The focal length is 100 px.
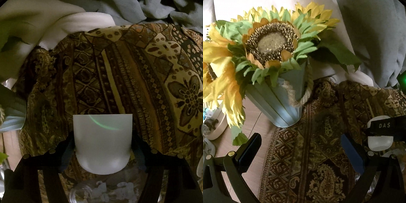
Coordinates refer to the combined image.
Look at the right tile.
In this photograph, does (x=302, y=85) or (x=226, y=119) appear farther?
(x=226, y=119)

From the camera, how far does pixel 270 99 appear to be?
150 mm

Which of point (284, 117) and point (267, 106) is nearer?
point (267, 106)

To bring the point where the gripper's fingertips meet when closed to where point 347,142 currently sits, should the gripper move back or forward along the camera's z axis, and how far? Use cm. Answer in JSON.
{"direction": "back", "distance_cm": 4.1}

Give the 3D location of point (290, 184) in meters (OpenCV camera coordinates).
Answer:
(-0.028, 0.170, 0.142)

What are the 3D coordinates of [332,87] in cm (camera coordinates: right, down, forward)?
(10.5, -5.3, 34.1)

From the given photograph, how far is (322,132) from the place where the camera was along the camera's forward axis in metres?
0.226

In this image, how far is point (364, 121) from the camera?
22.8cm

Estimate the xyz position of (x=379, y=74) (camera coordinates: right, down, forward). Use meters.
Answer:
(0.257, -0.096, 0.244)

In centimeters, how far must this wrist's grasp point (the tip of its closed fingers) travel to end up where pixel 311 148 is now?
9.9

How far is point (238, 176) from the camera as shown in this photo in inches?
1.40

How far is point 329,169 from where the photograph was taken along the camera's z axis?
0.159 meters

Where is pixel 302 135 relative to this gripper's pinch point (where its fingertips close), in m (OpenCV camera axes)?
(0.001, 0.042, 0.097)

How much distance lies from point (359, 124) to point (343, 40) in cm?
22.3

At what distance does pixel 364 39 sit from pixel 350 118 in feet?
0.822

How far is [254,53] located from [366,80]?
1.165ft

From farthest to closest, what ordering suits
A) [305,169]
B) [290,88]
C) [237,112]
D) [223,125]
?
[223,125] > [305,169] > [290,88] > [237,112]

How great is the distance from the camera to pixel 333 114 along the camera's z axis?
0.260m

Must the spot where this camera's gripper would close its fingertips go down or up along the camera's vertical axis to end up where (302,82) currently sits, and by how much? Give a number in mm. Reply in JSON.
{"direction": "up", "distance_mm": 73}

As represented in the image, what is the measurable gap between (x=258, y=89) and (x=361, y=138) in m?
0.248

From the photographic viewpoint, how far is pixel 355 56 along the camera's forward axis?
7.17 inches

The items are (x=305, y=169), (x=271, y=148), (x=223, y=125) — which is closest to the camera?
(x=305, y=169)

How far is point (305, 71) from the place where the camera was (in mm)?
164

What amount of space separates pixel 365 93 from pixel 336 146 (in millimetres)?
221

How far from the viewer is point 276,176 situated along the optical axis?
154 millimetres

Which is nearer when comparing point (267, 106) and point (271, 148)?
point (267, 106)

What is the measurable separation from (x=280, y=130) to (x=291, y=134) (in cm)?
3.3
